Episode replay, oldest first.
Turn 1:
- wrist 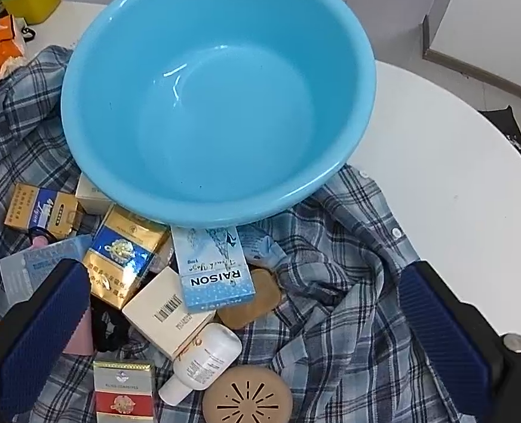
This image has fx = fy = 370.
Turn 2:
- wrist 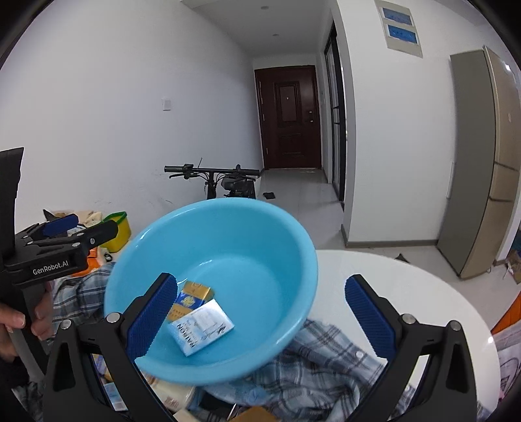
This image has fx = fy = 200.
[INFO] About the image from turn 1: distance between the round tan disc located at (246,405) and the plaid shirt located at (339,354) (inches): 3.7
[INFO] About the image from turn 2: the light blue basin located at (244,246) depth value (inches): 14.7
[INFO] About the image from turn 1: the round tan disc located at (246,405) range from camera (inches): 12.0
